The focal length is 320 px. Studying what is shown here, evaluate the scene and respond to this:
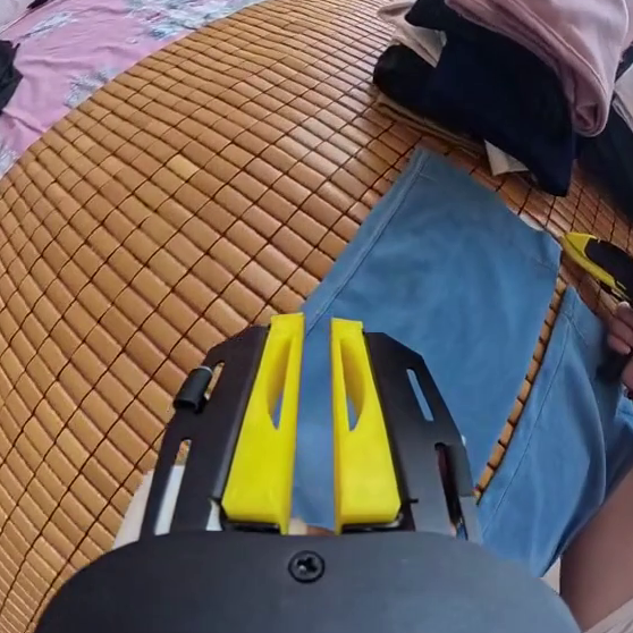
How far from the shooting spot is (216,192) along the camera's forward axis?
30.5 cm

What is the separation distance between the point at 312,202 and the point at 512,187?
10.06 inches

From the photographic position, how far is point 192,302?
0.27 metres

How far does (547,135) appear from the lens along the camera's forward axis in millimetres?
270

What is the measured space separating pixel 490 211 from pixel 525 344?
0.15m

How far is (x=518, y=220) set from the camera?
0.32 m

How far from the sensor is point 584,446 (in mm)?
257

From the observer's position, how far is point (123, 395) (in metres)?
0.24

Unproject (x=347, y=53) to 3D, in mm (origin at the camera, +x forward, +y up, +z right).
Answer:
(396, 410, 48)

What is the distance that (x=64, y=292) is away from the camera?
0.864ft

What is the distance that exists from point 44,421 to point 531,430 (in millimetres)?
470

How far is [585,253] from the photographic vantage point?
291 millimetres

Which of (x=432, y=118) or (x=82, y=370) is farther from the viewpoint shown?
(x=432, y=118)

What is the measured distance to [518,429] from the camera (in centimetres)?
25.6

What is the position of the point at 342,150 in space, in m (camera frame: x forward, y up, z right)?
(0.331, 0.188, 0.029)

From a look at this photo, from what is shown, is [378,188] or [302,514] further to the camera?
[378,188]

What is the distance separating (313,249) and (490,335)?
0.620 feet

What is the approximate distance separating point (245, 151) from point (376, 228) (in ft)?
0.56

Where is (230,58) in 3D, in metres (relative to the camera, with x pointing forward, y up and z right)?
(0.375, 0.387, -0.129)

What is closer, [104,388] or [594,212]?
[104,388]

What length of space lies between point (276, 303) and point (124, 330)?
143mm
